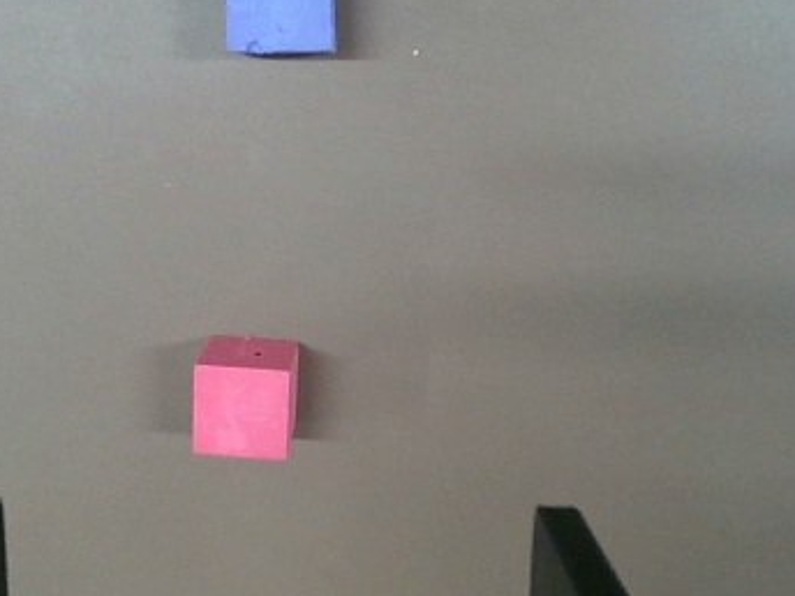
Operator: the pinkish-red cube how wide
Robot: 62mm
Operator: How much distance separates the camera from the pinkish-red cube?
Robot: 558mm
